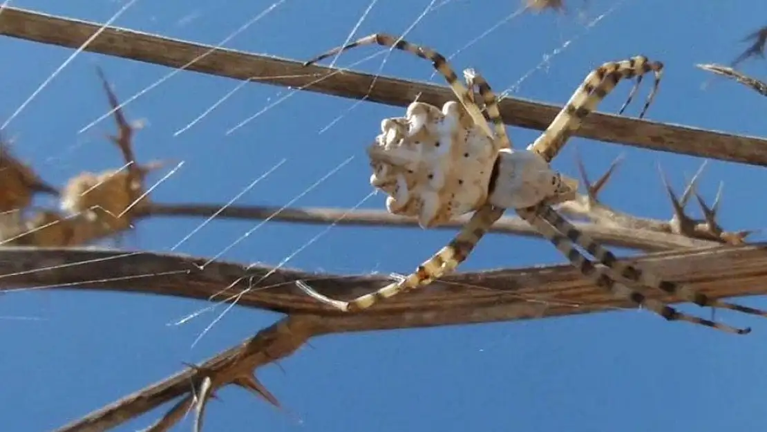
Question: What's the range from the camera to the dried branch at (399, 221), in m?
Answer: 0.140 m

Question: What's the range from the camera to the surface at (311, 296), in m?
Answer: 0.106 m

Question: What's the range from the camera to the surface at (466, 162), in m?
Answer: 0.099 m

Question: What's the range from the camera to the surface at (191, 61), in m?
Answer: 0.110 m

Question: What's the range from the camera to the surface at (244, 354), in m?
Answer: 0.109 m

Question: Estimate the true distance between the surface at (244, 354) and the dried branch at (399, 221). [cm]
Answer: 3.5 cm

